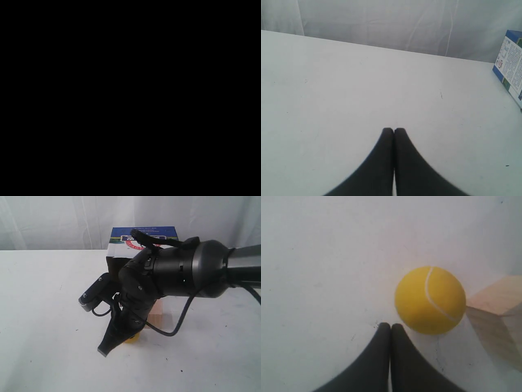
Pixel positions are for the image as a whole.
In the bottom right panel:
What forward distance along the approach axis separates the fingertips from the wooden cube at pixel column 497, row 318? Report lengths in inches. 1.2 inches
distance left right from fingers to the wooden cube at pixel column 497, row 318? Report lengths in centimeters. right 8.0 centimeters
